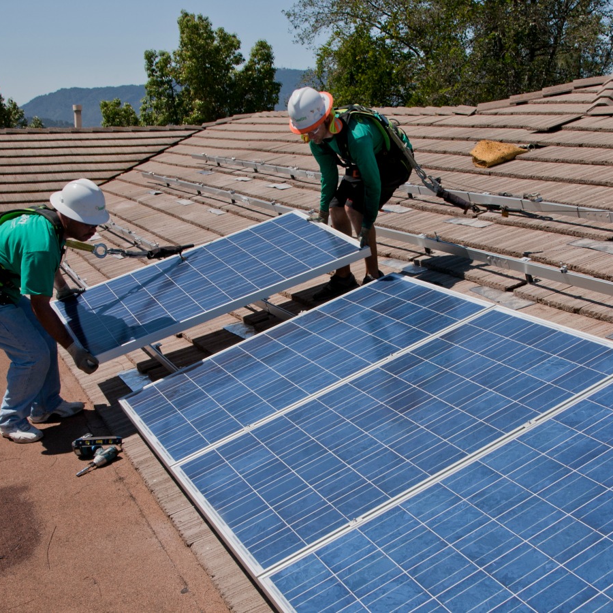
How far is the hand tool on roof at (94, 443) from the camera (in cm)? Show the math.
Opposite edges: (76, 455), (120, 436)
Actual size ≈ 32.7 cm
Apparent size = √((120 - 76)² + (455 - 436)²) = 48 px
Focal length ≈ 800 px
Distance = focal length × actual size / apparent size = 800 × 32.7 / 48 = 545.0 cm
